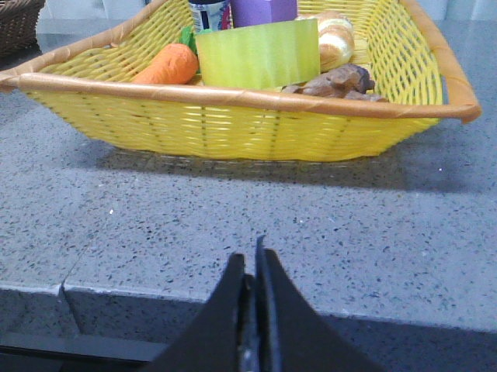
Question: By how much should the gripper move forward to bring its tips level with the dark-lidded jar (cm)?
Answer: 37.6 cm

Question: By how much should the gripper move forward to bring its tips level with the orange carrot (cm)?
Answer: 27.6 cm

Question: By how much should the gripper move forward to bring its tips level with the tape (cm)?
Answer: 22.5 cm

Question: By how much should the gripper move forward to bring its tips level with the pale bread-like roll (cm)?
Answer: 32.4 cm

Question: By how much should the gripper move forward to bring its tips level with the yellow woven basket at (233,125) (cm)?
Answer: 14.3 cm

Question: Please check if the fingers are aligned to the pale bread-like roll within 4 cm. Reply YES or NO.
Answer: NO

